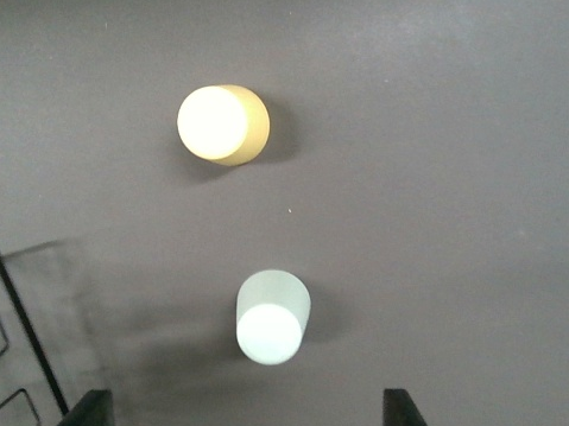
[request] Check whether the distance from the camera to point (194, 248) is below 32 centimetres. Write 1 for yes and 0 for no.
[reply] 0
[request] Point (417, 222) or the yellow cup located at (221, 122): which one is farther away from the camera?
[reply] point (417, 222)
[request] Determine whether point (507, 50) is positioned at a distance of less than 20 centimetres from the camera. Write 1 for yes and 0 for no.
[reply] 0
